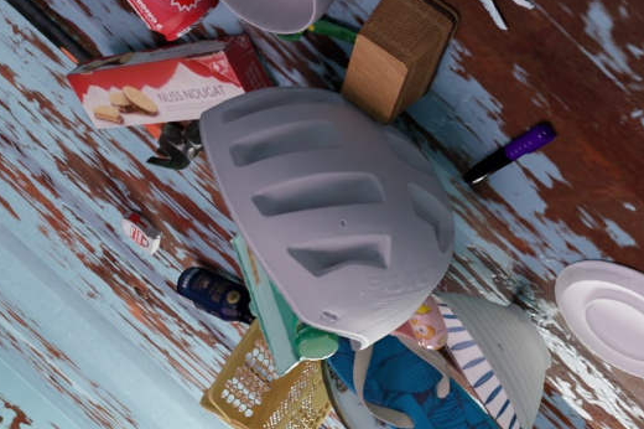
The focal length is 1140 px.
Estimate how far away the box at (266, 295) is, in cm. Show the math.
Opposite edges: (236, 233), (290, 370)
Physical span ≈ 17.5 cm
Apparent span = √((290 − 236)² + (370 − 233)²) = 147 px
Distance = focal length × physical span / apparent span = 1140 × 17.5 / 147 = 135.7 cm
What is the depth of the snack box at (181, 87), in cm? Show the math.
Opposite edges: (79, 101), (265, 70)
Physical span ≈ 19.8 cm
Apparent span = √((265 − 79)² + (101 − 70)²) = 189 px
Distance = focal length × physical span / apparent span = 1140 × 19.8 / 189 = 119.4 cm
